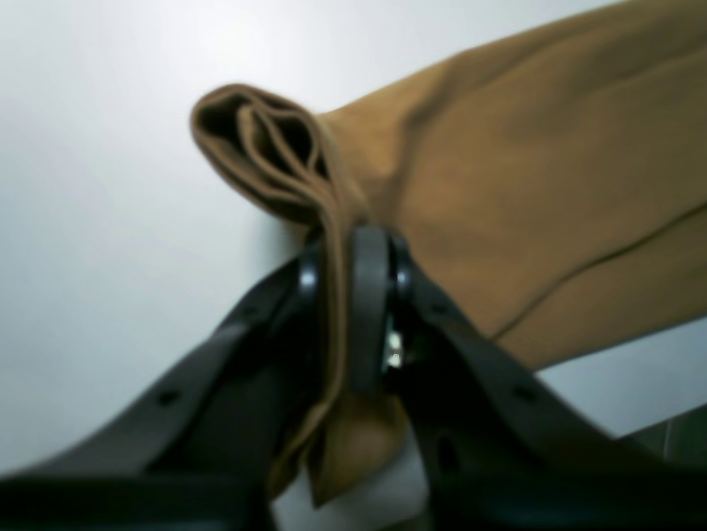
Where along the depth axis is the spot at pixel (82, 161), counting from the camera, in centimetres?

17.1

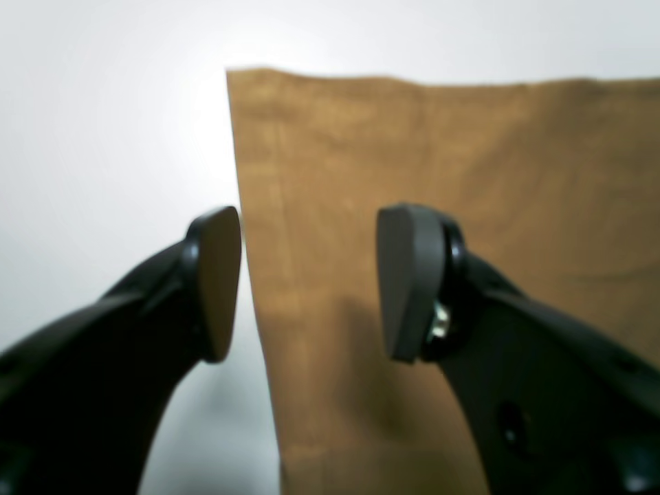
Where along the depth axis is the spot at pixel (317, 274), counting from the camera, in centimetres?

17.9

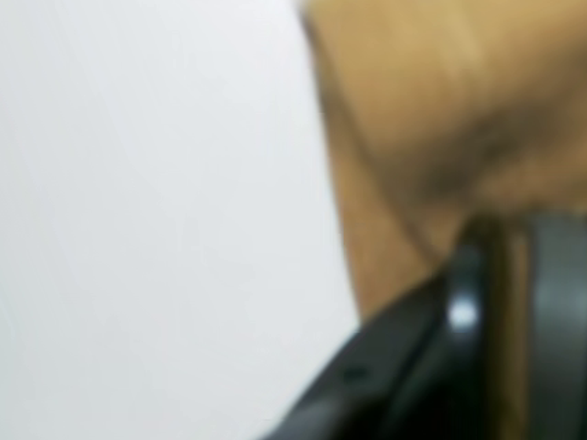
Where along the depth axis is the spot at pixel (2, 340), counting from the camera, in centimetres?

15.2

